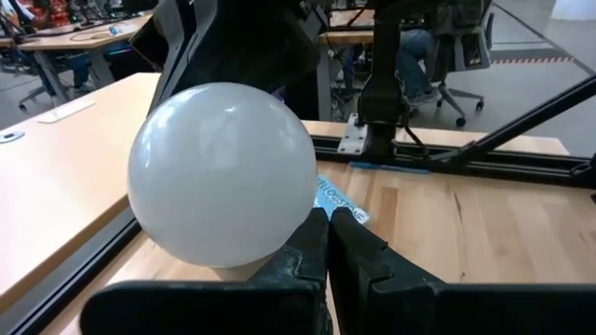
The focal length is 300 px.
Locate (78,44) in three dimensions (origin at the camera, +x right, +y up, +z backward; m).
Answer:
(-1.529, 0.869, -2.060)

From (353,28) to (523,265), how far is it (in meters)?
1.799

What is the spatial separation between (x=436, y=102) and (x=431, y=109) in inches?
3.64

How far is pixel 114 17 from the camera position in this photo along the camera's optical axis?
9.744ft

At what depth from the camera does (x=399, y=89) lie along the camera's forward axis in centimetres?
51.1

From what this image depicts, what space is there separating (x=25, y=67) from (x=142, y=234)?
11.239 feet

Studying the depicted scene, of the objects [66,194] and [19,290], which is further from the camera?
[66,194]

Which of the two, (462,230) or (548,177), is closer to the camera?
(462,230)

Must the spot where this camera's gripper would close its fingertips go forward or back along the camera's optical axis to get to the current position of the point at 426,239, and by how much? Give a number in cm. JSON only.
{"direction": "forward", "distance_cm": 32.8}

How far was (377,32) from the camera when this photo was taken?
1.518ft

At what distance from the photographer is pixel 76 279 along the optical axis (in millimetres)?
410

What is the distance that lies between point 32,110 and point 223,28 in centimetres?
413.6

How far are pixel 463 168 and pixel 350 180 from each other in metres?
0.206

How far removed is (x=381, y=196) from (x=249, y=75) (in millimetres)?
429

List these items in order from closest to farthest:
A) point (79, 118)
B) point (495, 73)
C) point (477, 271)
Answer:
point (477, 271) < point (79, 118) < point (495, 73)

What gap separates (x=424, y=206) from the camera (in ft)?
1.627

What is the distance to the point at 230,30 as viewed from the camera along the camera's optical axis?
0.130 meters

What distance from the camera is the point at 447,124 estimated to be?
2.244 m

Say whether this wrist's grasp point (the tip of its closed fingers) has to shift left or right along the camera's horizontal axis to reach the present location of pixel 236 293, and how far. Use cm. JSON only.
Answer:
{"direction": "left", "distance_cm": 1.7}

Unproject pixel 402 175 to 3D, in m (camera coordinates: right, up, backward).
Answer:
(0.194, -0.011, -0.568)

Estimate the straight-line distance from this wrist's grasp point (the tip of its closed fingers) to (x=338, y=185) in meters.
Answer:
0.453

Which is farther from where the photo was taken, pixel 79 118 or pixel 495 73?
pixel 495 73

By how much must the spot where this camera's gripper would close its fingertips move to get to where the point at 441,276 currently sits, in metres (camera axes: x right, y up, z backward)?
(0.172, -0.118, -0.275)

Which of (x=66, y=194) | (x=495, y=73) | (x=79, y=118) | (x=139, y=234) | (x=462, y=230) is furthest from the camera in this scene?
(x=495, y=73)

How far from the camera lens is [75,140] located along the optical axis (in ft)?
2.866

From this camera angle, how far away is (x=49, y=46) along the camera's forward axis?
2.137 meters

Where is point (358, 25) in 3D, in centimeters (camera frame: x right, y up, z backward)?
(37.0, 90.4, -187.9)
